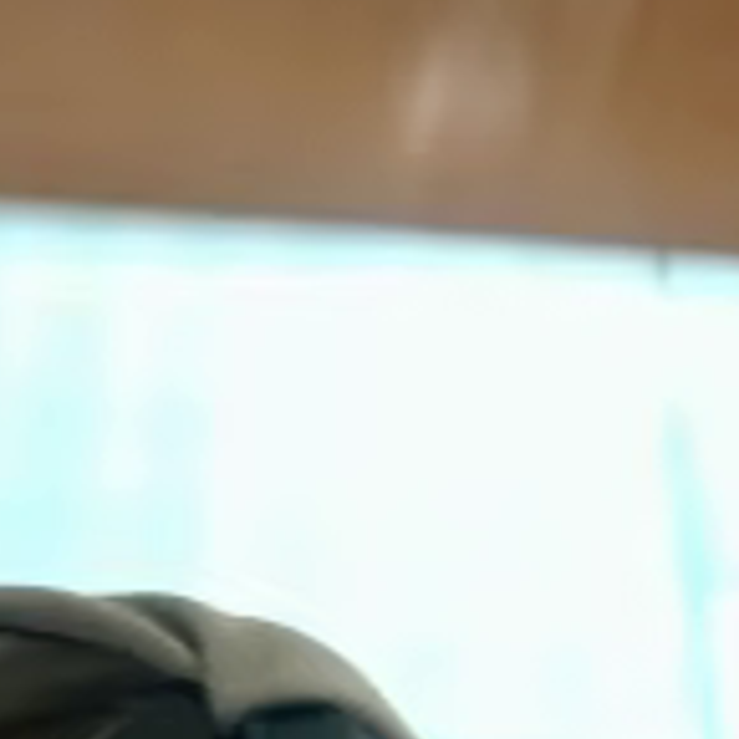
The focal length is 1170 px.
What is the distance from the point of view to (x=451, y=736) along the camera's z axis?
0.656m

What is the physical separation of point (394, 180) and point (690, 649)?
1.186 feet

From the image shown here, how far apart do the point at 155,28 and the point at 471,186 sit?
0.778ft

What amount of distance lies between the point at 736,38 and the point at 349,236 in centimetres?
26.9

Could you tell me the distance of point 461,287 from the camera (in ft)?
2.678

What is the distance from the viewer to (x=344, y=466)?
736 mm

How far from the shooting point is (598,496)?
747 millimetres

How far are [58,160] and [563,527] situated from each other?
421 mm

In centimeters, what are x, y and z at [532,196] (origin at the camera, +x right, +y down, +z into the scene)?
(11.0, -11.8, 83.4)

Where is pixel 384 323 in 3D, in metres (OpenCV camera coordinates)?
(0.010, -0.031, 0.800)

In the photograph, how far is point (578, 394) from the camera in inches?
30.84

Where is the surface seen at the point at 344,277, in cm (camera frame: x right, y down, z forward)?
(-1.8, -6.3, 81.5)

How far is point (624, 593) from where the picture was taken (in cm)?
71.6

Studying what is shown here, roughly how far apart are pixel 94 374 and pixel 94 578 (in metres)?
0.140

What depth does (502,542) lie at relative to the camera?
72.4 cm

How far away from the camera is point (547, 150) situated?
81.4 cm

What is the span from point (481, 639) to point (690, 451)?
191mm

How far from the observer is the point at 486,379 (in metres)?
0.781
